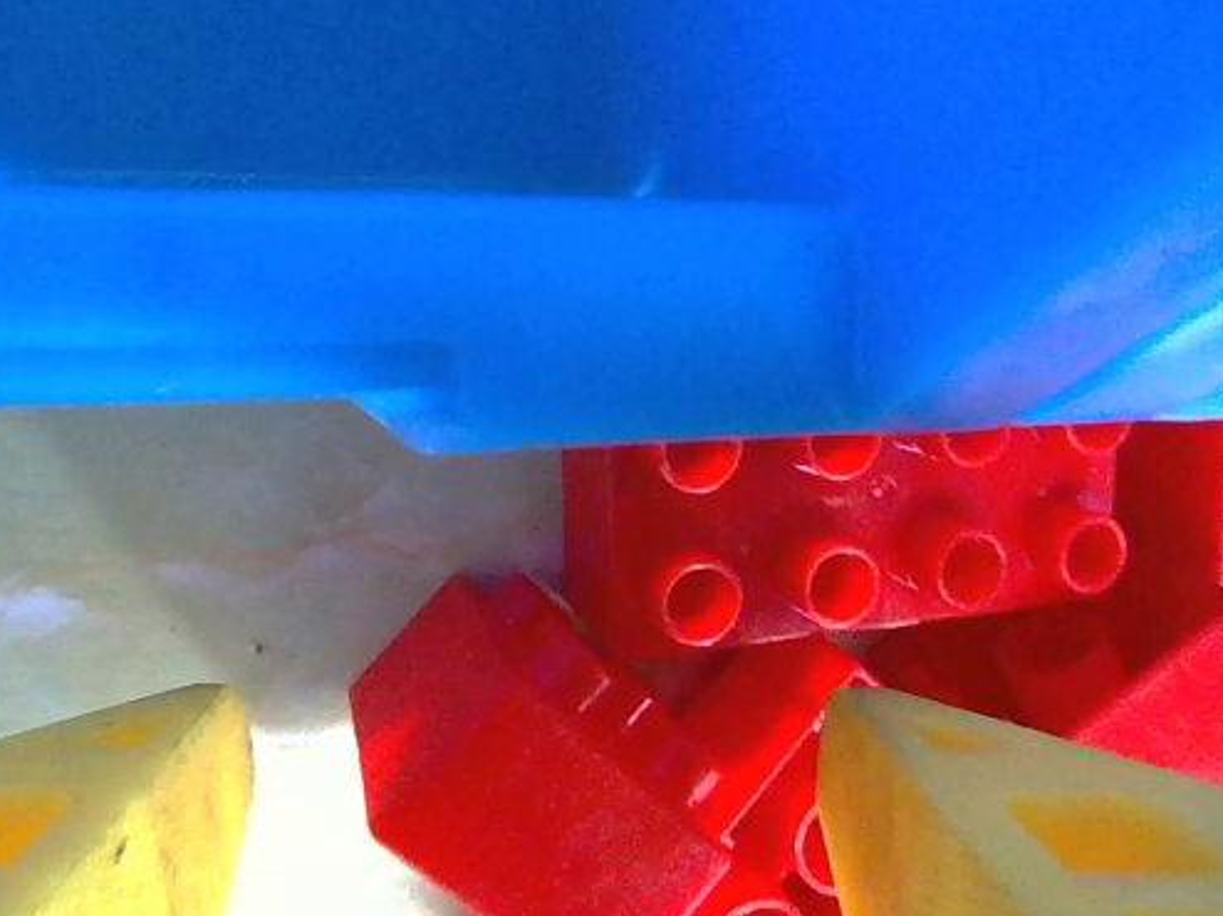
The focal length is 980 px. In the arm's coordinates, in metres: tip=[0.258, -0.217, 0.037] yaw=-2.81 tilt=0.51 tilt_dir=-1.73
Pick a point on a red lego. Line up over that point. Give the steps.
Red lego: pixel (706, 543)
Going straight down, the gripper lands at: (533, 674)
Gap right in the image ~ 0.020 m
Gap up in the image ~ 0.011 m
Image right, in the arm's axes = (cos(yaw), sin(yaw)) = (cos(-2.81), sin(-2.81)) = (-0.946, -0.326)
Image up, in the arm's axes = (-sin(yaw), cos(yaw)) = (0.326, -0.946)
Move = gap right * image right + gap up * image up = 0.020 * (-0.946, -0.326) + 0.011 * (0.326, -0.946) = (-0.015, -0.017) m
Goal = tip + move = (0.258, -0.217) + (-0.015, -0.017) = (0.243, -0.234) m
Length of the move = sqrt((-0.015)**2 + (-0.017)**2) = 0.023 m
Lined up before the move (within 0.02 m)? 0.023 >= 0.02, so no
